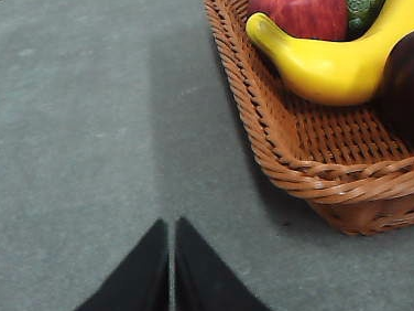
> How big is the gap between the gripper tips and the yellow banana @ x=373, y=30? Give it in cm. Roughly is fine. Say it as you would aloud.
Twenty-five centimetres.
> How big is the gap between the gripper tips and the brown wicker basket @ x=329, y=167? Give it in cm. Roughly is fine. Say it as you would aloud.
Eleven centimetres.
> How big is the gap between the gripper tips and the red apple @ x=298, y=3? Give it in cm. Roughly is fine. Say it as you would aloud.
Twenty-five centimetres.
